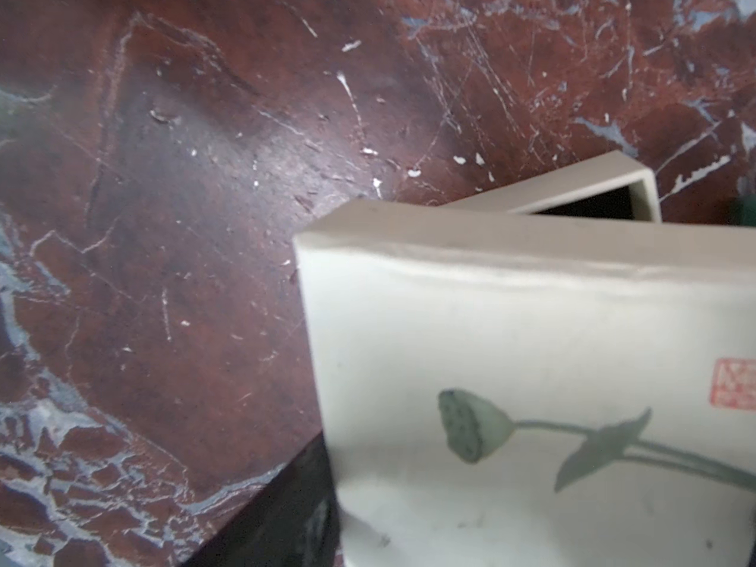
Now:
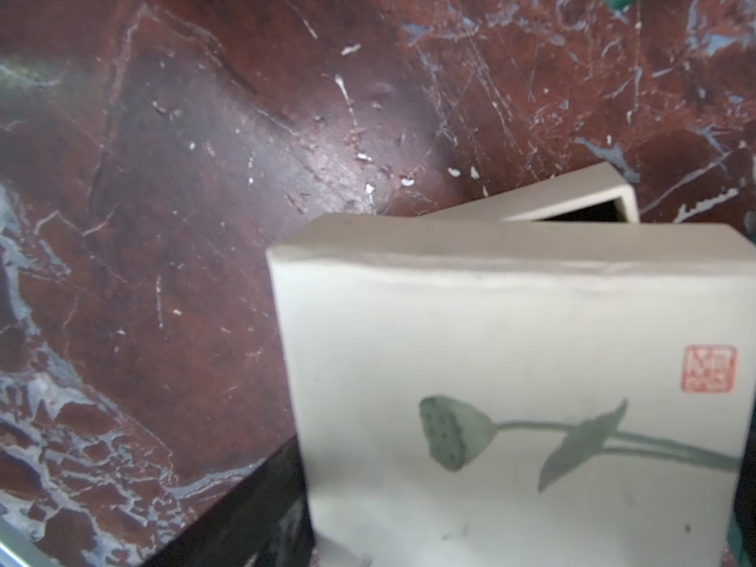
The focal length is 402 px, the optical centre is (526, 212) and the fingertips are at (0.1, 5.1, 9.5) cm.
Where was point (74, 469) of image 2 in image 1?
[83, 496]
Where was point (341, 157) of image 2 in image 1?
[347, 153]
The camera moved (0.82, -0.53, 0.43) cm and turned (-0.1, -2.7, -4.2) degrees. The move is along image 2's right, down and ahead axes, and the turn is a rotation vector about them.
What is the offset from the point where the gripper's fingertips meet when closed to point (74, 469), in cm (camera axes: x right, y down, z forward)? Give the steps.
Match in image 1: (83, 496)
Lens distortion: small
Corrected for the turn = (83, 496) rotated by (0.1, 2.7, 4.2) degrees = (105, 450)
Disparity in x = 105 - 74 = 31 px
Pixels from centre = 105 - 526 = -421 px
Depth = (focal length × move right - pixels from centre × move ahead) / disparity = (402 × 0.82 - (-421) × 0.43) / 31 = (329.64 - (-181.03)) / 31 = 510.67 / 31 = 16.5 cm
Right of the camera ≈ -18.6 cm
Down from the camera ≈ 9.9 cm
Offset = (right, down, depth) - fingertips = (-18.6, 9.9, 16.5) - (0.1, 5.1, 9.5) = (-18.7, 4.8, 7.0) cm
Would the fingertips close on that exact spot? no
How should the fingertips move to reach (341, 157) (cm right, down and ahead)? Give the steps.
Match in image 1: (347, 153)
Lens distortion: small
Corrected for the turn = (347, 153) rotated by (0.1, 2.7, 4.2) degrees = (374, 141)
Disparity in x = 374 - 341 = 33 px
Pixels from centre = 374 - 526 = -152 px
Depth = (focal length × move right - pixels from centre × move ahead) / disparity = (402 × 0.82 - (-152) × 0.43) / 33 = (329.64 - (-65.36)) / 33 = 395 / 33 = 12.0 cm
Right of the camera = (x - centre x) × depth / focal length = (341 - 526) × 12.0 / 402 = -5.5 cm
Down from the camera = (y - centre y) × depth / focal length = (157 - 212) × 12.0 / 402 = -1.6 cm
Offset = (right, down, depth) - fingertips = (-5.5, -1.6, 12.0) - (0.1, 5.1, 9.5) = (-5.6, -6.7, 2.5) cm
Would the fingertips close on that exact spot? no
